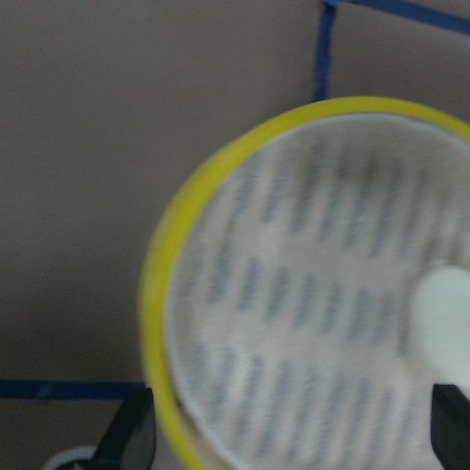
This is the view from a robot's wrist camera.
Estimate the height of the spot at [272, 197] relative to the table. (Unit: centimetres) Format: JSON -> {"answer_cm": 2.0}
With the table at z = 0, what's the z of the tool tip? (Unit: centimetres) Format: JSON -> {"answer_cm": 10.4}
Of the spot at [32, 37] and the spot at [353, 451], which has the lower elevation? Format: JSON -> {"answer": "spot at [32, 37]"}
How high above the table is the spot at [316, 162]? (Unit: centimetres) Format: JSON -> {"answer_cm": 2.2}
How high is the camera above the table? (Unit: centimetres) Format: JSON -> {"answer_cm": 25.1}
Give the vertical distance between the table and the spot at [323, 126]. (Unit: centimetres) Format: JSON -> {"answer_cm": 3.1}
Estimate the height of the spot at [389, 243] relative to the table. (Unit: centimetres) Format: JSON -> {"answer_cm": 2.1}
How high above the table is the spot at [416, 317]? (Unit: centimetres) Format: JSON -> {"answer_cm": 3.9}
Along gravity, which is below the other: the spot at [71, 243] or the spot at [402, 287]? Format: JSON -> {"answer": "spot at [71, 243]"}
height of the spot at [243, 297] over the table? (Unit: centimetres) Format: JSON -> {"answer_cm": 1.8}
